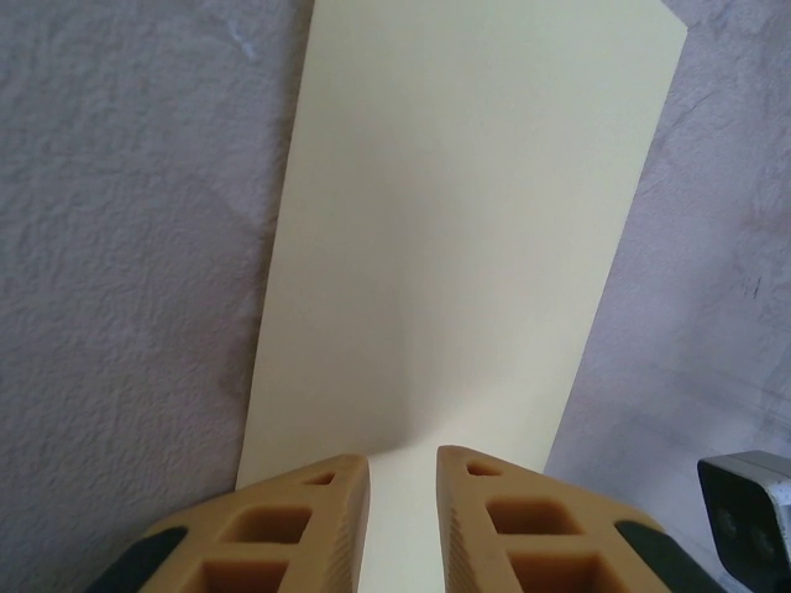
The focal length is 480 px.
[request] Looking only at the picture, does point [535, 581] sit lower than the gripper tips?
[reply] Yes.
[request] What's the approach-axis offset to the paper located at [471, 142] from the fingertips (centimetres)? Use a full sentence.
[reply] The forward offset of the paper located at [471, 142] from the gripper's fingertips along the approach axis is 1.6cm.
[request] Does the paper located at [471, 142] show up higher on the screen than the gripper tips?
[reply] Yes.
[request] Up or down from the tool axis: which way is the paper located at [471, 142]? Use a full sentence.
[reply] For pointing at the paper located at [471, 142], the required vertical shift in the gripper's frame is up.
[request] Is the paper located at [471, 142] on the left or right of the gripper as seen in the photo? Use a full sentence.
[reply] The paper located at [471, 142] is positioned to the gripper's right.
